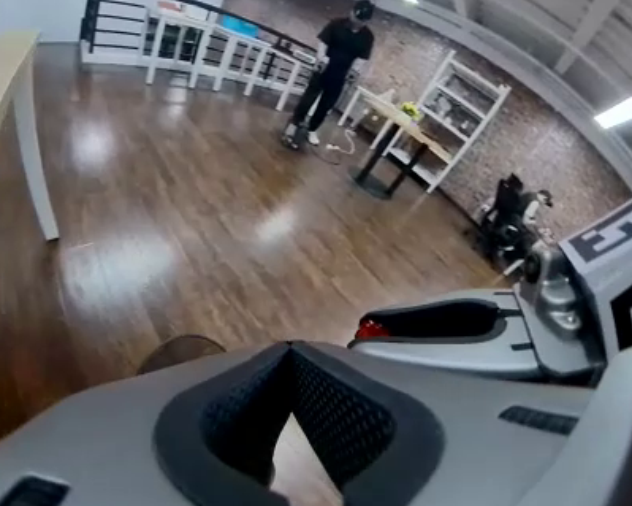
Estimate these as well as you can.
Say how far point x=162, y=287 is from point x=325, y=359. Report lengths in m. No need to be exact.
Around 0.9 m

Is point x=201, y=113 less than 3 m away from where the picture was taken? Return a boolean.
True

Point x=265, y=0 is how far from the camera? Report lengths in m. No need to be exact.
Around 3.9 m

